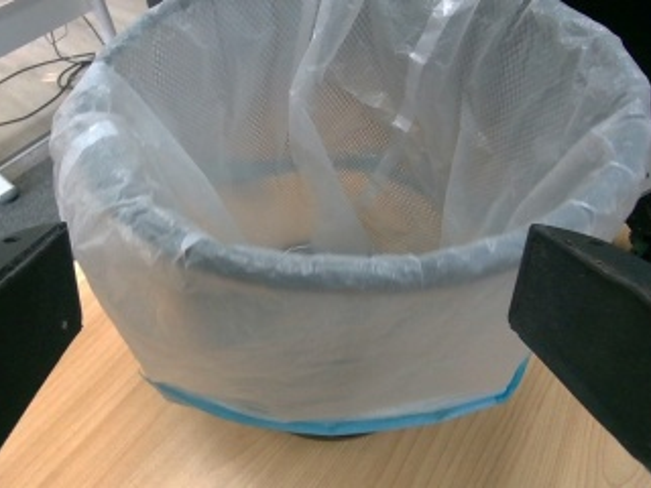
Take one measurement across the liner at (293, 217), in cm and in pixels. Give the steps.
True size ≈ 18.9 cm
Edges: (62, 217), (625, 217)
Size in the image = 625 - 62 = 563 px
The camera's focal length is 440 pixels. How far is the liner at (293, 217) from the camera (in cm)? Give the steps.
Distance = focal length * true size / size in the image = 440 * 18.9 / 563 = 14.8 cm
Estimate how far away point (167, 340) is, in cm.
17.7
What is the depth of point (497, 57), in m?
0.236
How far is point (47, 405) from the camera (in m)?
0.391
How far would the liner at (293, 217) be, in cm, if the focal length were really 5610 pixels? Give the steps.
Distance = focal length * true size / size in the image = 5610 * 18.9 / 563 = 188.3 cm
